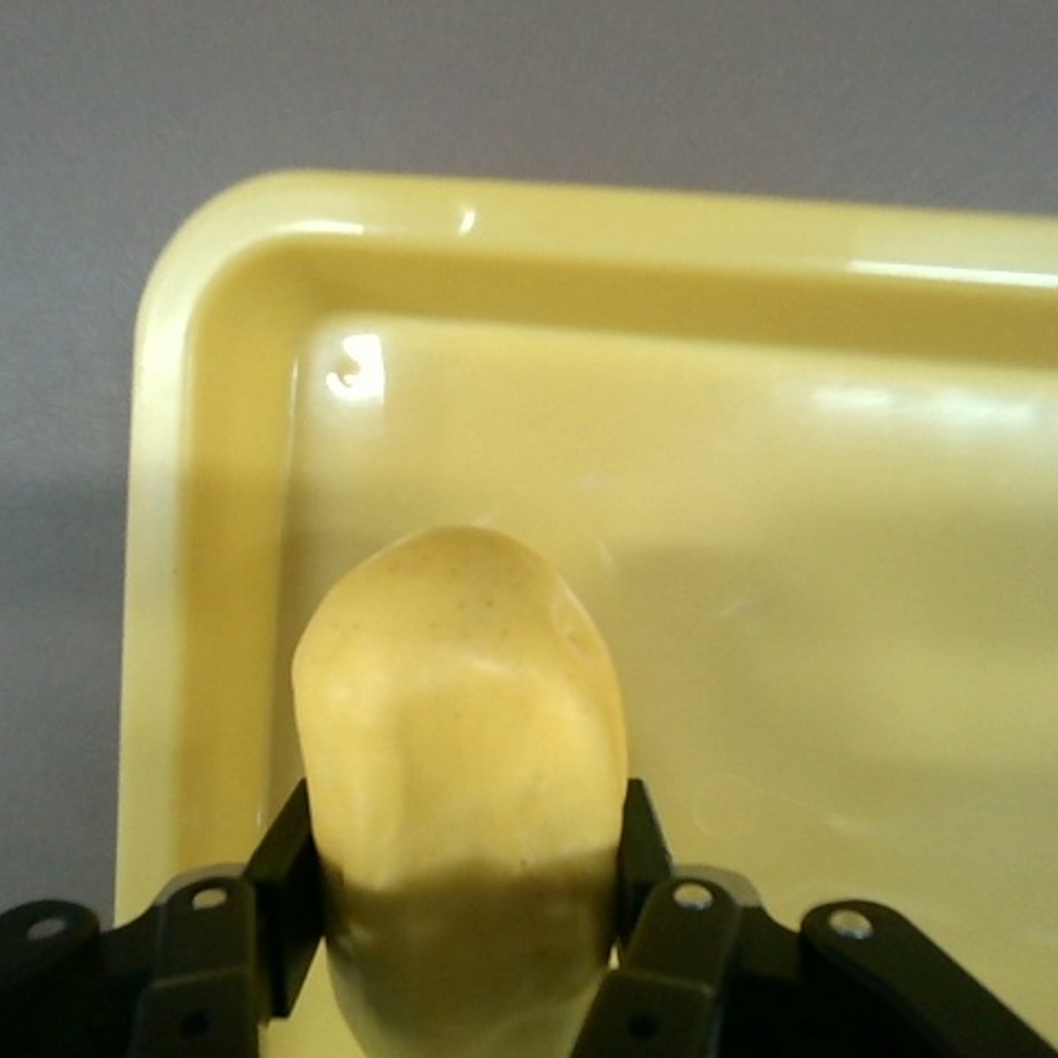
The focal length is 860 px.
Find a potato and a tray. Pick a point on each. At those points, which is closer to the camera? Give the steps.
Potato: at (459, 706), depth ≈ 12.5 cm
Tray: at (869, 474), depth ≈ 19.9 cm
Comparison: 12.5 < 19.9
Answer: potato
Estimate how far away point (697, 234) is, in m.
0.176
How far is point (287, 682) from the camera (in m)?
0.221
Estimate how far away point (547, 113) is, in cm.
19.1
